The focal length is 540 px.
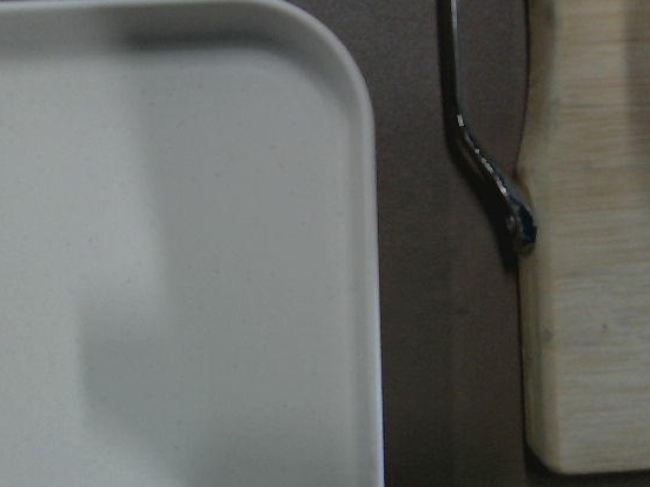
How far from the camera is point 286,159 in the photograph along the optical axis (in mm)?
148

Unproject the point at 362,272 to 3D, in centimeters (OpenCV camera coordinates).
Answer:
(1.0, 0.8, 14.6)

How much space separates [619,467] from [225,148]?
132 mm

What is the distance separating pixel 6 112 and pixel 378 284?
0.363ft

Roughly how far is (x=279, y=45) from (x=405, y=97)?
3.6 cm

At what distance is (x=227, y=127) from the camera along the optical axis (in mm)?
147

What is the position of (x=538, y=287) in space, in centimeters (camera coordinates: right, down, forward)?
(5.4, 1.1, 14.0)

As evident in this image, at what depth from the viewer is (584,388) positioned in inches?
5.50

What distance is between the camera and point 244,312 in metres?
0.151

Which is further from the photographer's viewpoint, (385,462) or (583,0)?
(385,462)

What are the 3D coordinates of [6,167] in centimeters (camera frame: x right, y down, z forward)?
(-8.7, -2.1, 14.5)

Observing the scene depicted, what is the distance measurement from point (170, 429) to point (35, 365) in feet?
0.136

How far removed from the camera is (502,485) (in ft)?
0.511

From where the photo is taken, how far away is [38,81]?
14.4 centimetres

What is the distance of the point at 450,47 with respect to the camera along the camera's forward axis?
0.470 ft

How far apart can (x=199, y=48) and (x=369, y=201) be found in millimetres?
61

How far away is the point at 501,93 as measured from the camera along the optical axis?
0.146 metres

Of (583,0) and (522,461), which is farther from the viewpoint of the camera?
(522,461)

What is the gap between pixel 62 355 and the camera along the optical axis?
0.491ft

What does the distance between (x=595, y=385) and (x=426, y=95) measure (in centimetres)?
8.6
